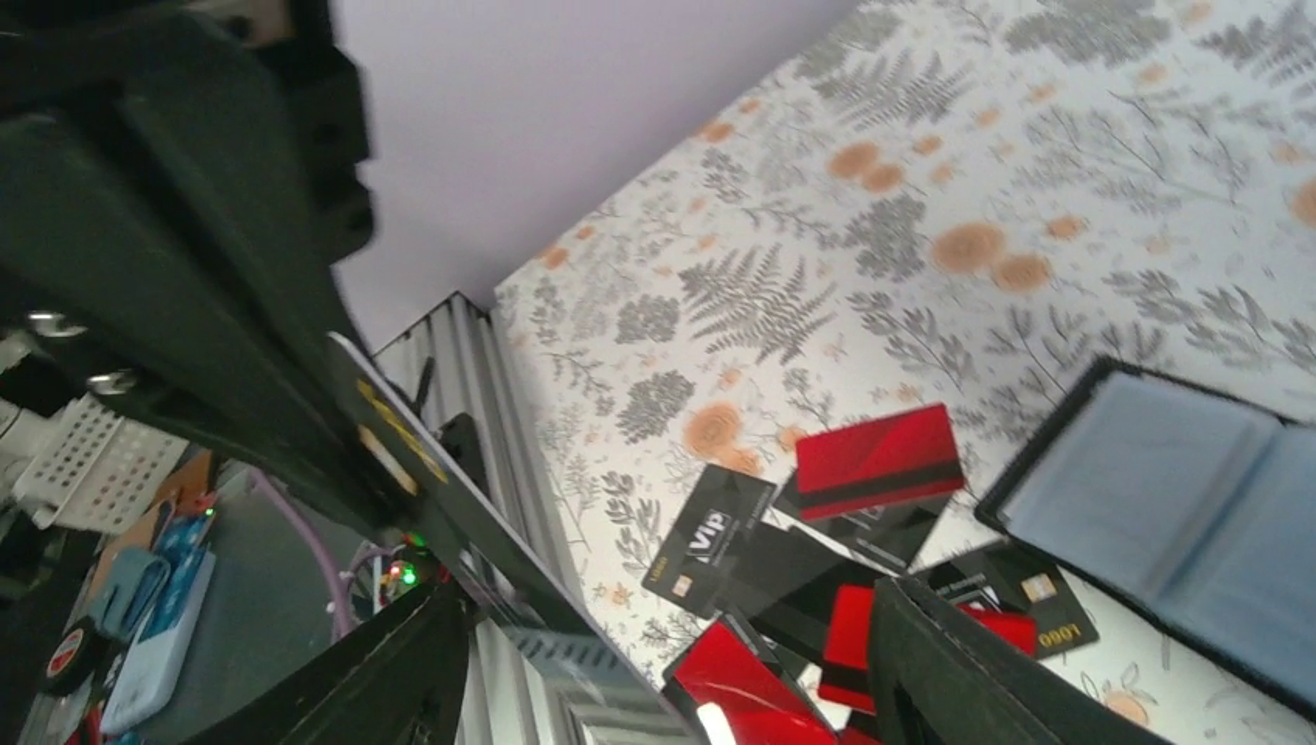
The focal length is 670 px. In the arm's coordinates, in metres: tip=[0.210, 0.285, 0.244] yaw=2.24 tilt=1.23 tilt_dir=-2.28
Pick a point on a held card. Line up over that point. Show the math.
Held card: pixel (391, 426)
Where the gripper would land: below the picture
Offset right in the picture ~ -0.023 m
Offset up in the picture ~ 0.016 m
Picture right, in the arm's axes = (cos(yaw), sin(yaw)) = (cos(2.24), sin(2.24)) = (-0.620, 0.784)
Picture up, in the arm's axes = (-sin(yaw), cos(yaw)) = (-0.784, -0.620)
Move = offset right * picture right + offset up * picture up = -0.023 * (-0.620, 0.784) + 0.016 * (-0.784, -0.620) = (0.002, -0.028) m
Target = tip + move = (0.210, 0.285) + (0.002, -0.028) = (0.212, 0.257) m
Length of the move = sqrt(0.002**2 + (-0.028)**2) = 0.028 m
Lined up already (within 0.02 m)? 0.028 >= 0.02, so no
